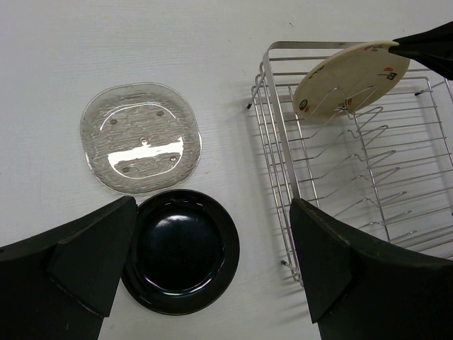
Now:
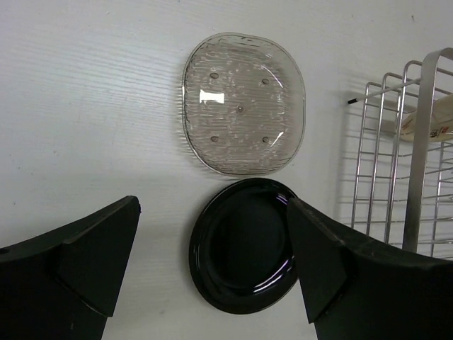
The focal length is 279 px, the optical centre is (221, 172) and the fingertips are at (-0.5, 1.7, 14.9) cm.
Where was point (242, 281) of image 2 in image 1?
[180, 284]
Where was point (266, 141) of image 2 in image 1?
[173, 159]
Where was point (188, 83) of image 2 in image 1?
[93, 133]
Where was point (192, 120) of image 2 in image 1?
[102, 160]
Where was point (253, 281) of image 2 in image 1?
[191, 283]
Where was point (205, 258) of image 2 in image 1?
[135, 270]
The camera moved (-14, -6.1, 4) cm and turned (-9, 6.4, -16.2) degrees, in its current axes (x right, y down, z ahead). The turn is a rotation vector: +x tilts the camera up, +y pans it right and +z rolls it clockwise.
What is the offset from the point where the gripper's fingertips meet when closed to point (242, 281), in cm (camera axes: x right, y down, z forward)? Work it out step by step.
Match in image 1: (180, 284)
Lens distortion: small
Corrected for the turn = (180, 284) rotated by (9, -6.4, 16.2) degrees = (127, 219)
Parallax in x = 127 - 242 = -115 px
Pixels from centre = 127 - 221 = -94 px
Depth = (focal length * move right - pixels from centre * move ahead) / parallax = (279 * (-14) - (-94) * 4) / (-115) = (-3906 - (-376)) / (-115) = -3530 / (-115) = 30.7 cm
Right of the camera = (x - centre x) * depth / focal length = (242 - 221) * 30.7 / 279 = 2.3 cm
Down from the camera = (y - centre y) * depth / focal length = (281 - 172) * 30.7 / 279 = 12.0 cm
From the fingertips = (right, down, depth) - fingertips = (2.3, 12.0, 30.7) - (-0.5, 1.7, 14.9) = (2.8, 10.3, 15.8) cm
Would the fingertips close on that exact spot? no
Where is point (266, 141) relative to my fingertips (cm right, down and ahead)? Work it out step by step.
Match in image 1: (173, 159)
Lens distortion: small
Corrected for the turn = (173, 159) rotated by (9, -6.4, 16.2) degrees = (151, 96)
Parallax in x = 151 - 266 = -115 px
Pixels from centre = 151 - 221 = -70 px
Depth = (focal length * move right - pixels from centre * move ahead) / parallax = (279 * (-14) - (-70) * 4) / (-115) = (-3906 - (-280)) / (-115) = -3626 / (-115) = 31.5 cm
Right of the camera = (x - centre x) * depth / focal length = (266 - 221) * 31.5 / 279 = 5.1 cm
Down from the camera = (y - centre y) * depth / focal length = (141 - 172) * 31.5 / 279 = -3.5 cm
From the fingertips = (right, down, depth) - fingertips = (5.1, -3.5, 31.5) - (-0.5, 1.7, 14.9) = (5.6, -5.2, 16.6) cm
Would the fingertips close on that exact spot? no
